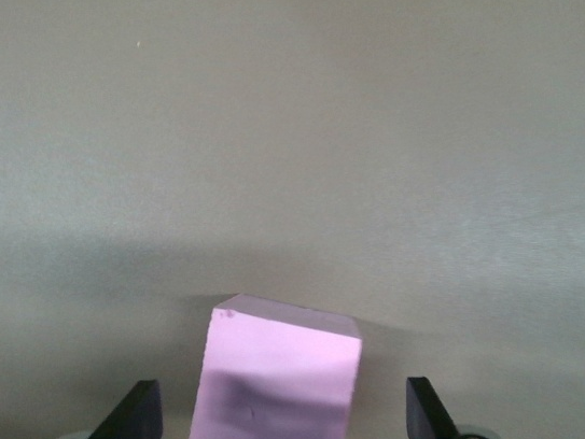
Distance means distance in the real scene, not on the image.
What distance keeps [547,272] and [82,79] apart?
0.932 feet

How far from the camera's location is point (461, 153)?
0.227 meters

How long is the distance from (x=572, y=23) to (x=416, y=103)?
10.0 cm

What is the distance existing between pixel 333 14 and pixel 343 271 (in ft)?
0.482

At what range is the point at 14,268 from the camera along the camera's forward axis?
241mm

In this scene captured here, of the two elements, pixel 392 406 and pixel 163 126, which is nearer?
pixel 392 406

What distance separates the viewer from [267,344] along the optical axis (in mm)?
172

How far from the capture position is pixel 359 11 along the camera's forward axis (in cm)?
23.9

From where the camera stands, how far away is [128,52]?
0.248 metres

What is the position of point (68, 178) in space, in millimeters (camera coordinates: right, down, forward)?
(-128, -24, 244)

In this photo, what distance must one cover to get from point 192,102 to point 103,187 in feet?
0.229

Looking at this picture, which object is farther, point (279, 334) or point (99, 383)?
point (99, 383)

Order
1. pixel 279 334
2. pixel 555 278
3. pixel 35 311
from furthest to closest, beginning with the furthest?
pixel 35 311
pixel 555 278
pixel 279 334

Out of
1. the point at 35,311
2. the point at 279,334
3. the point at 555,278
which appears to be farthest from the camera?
the point at 35,311

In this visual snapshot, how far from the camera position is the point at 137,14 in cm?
24.9

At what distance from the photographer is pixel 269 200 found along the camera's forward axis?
0.767 feet

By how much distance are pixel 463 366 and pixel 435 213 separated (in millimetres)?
84

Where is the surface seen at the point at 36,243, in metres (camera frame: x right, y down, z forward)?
(-0.145, 0.014, 0.242)

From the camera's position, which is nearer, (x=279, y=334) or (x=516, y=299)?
(x=279, y=334)

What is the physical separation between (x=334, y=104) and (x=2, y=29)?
200 millimetres

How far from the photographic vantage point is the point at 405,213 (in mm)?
227

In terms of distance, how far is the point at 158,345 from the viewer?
0.231 meters

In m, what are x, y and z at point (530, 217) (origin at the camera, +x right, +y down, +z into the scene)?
(0.130, -0.001, 0.221)
